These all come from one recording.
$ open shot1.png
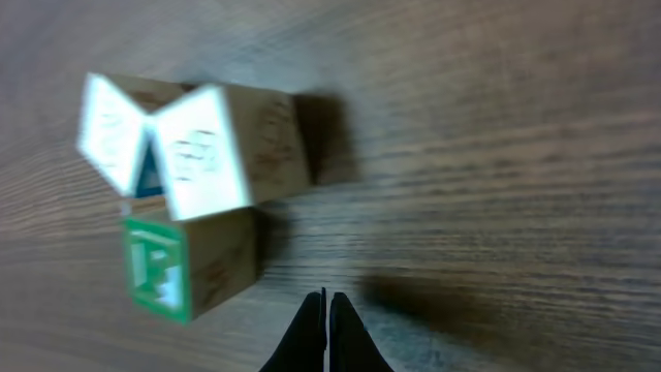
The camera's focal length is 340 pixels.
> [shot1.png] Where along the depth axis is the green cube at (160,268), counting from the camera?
100 millimetres
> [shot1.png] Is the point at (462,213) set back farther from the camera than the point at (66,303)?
no
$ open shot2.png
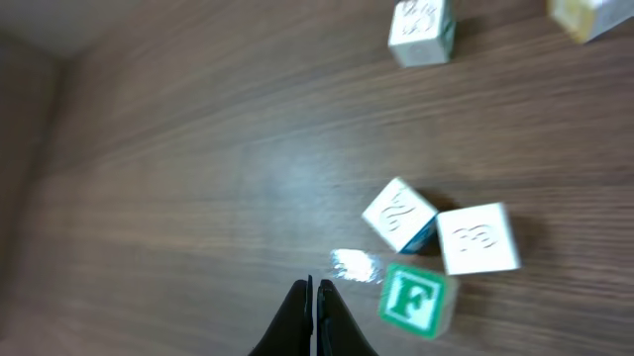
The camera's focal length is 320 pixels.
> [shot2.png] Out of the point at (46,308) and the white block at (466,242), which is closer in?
the white block at (466,242)
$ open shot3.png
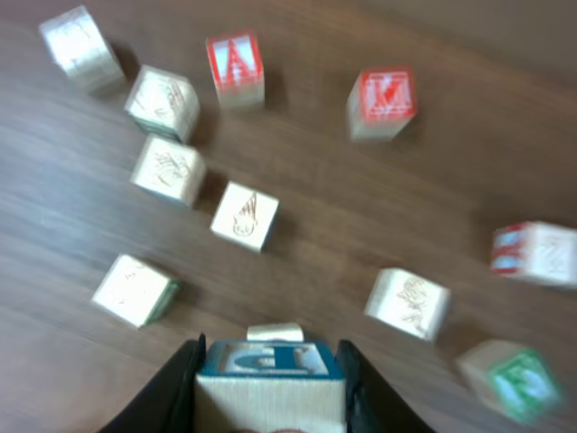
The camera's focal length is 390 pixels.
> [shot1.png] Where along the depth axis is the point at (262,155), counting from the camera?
85 millimetres
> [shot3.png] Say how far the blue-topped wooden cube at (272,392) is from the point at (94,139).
237 millimetres
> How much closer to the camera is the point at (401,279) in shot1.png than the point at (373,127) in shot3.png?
154 millimetres
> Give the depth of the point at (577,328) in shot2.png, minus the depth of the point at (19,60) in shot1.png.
-47 millimetres
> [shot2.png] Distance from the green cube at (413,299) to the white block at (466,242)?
38 millimetres
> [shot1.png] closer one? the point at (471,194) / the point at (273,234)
the point at (471,194)
